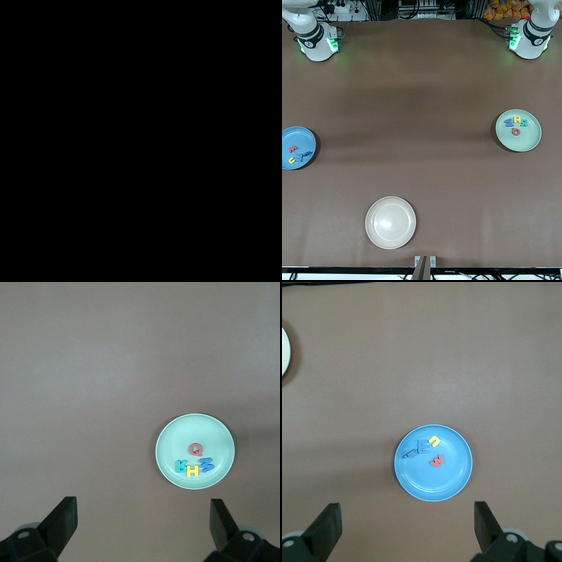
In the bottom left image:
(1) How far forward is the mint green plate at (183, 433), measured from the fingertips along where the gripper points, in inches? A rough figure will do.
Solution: about 17 in
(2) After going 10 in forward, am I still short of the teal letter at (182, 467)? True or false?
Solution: true
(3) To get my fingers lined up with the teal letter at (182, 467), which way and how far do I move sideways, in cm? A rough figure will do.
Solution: 7 cm to the right
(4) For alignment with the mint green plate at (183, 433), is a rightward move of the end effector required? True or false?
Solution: true
